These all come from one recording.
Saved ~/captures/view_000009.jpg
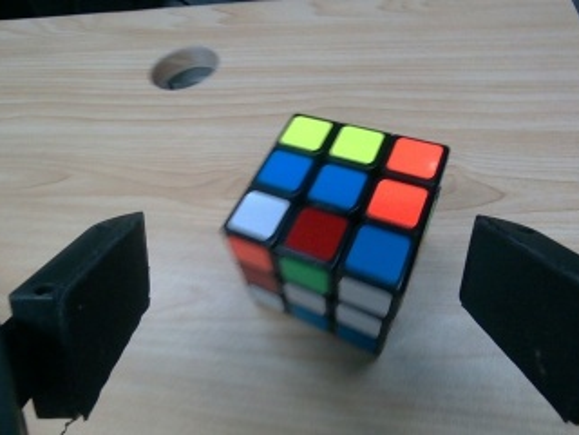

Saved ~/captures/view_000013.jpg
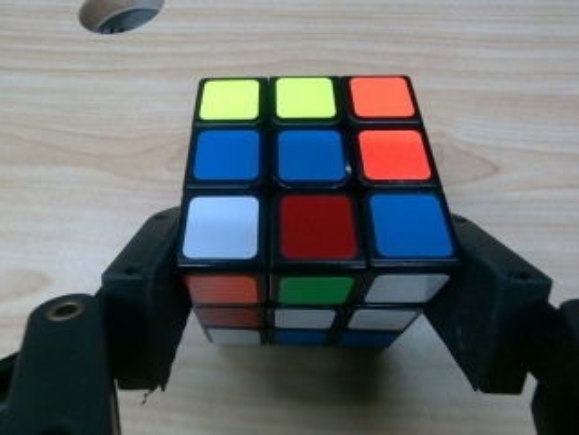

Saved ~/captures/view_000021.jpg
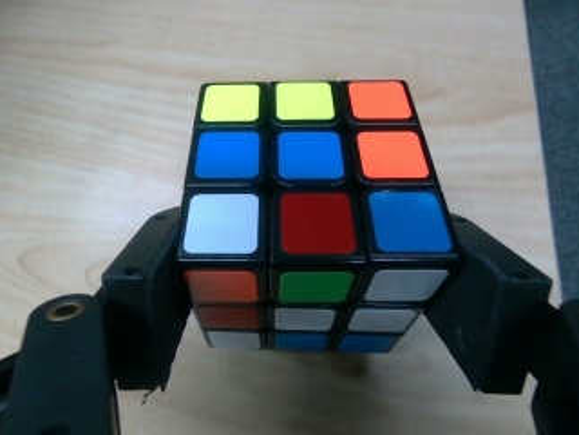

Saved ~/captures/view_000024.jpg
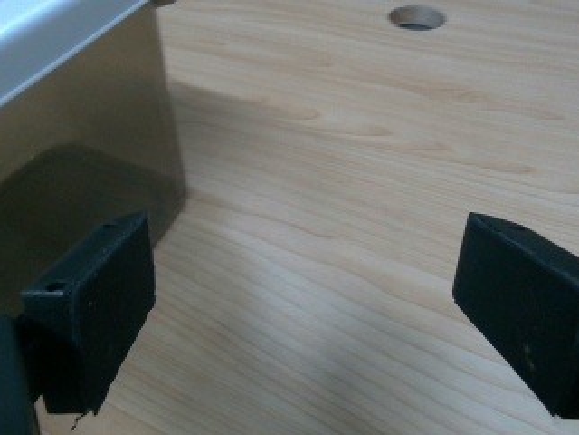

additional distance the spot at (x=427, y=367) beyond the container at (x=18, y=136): 49 millimetres
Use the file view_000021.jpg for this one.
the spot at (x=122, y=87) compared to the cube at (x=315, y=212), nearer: The cube at (x=315, y=212)
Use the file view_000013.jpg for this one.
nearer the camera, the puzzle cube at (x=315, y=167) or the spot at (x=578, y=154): The puzzle cube at (x=315, y=167)
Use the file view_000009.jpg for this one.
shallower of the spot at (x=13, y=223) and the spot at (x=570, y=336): The spot at (x=570, y=336)
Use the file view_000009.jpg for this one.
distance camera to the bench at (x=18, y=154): 239 millimetres
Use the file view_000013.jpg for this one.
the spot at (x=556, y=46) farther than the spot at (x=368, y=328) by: 92 millimetres
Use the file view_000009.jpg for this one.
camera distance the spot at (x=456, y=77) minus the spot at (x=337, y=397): 90 millimetres
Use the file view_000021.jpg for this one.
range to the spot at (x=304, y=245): 70 millimetres
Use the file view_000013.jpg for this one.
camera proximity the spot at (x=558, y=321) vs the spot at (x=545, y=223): The spot at (x=558, y=321)
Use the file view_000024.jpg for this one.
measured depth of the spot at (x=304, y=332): 178 millimetres
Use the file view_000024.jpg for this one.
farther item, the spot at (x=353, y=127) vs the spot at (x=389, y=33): The spot at (x=389, y=33)
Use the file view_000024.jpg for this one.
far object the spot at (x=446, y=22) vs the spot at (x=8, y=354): The spot at (x=446, y=22)
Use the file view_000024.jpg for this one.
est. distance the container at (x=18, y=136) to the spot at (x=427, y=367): 175 millimetres
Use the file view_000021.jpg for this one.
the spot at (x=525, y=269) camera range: 68 millimetres
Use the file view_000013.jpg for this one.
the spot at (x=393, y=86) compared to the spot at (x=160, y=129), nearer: The spot at (x=393, y=86)
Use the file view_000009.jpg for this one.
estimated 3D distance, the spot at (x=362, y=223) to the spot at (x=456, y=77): 161 millimetres
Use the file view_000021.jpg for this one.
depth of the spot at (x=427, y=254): 70 millimetres
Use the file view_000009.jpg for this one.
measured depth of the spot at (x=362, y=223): 114 millimetres
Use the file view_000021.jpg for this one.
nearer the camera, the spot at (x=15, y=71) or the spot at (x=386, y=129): The spot at (x=386, y=129)
